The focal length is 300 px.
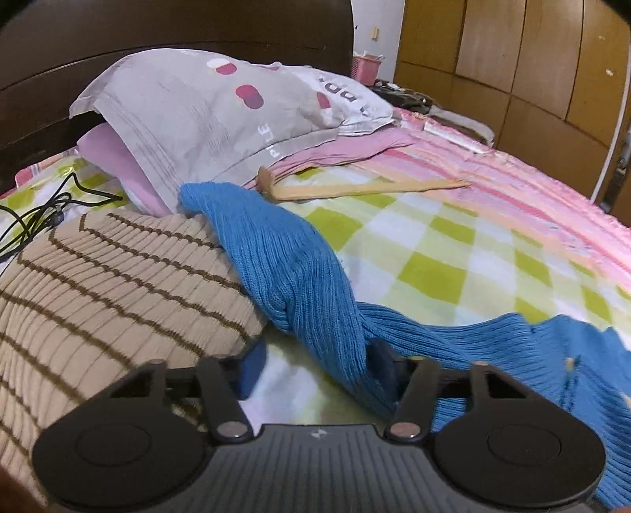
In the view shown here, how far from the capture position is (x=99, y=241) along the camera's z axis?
17.0 centimetres

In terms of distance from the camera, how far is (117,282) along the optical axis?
14.3 centimetres

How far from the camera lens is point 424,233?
303 millimetres

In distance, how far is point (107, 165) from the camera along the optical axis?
265 millimetres

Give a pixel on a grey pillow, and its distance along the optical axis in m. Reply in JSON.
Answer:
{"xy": [221, 107], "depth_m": 0.272}

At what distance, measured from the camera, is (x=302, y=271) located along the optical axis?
17.1cm

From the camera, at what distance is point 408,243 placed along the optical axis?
0.924 feet

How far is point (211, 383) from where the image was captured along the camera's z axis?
0.261 feet

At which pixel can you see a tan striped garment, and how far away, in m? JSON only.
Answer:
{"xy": [107, 284], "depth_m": 0.137}

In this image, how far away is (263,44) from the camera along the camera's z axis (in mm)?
638

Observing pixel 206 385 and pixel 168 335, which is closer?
pixel 206 385

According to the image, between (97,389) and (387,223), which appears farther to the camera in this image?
(387,223)

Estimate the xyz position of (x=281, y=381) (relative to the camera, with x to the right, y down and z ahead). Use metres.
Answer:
(-0.021, 0.061, 0.160)

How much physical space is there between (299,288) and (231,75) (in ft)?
0.96

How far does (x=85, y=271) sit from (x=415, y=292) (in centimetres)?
23.6

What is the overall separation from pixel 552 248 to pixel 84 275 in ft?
1.78

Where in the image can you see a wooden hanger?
(363, 188)

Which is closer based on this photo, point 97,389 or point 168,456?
point 168,456

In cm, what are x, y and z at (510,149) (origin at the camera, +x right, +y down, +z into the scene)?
(133.7, -86.3, 158.7)

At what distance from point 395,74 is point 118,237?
2.25 m
